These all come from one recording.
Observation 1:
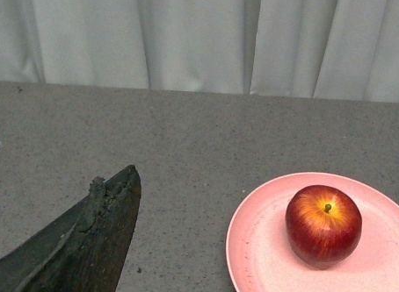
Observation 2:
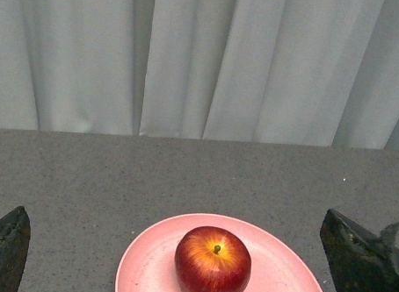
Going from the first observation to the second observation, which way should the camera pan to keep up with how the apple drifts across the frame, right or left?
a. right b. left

b

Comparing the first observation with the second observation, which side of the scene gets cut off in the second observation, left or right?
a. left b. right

a

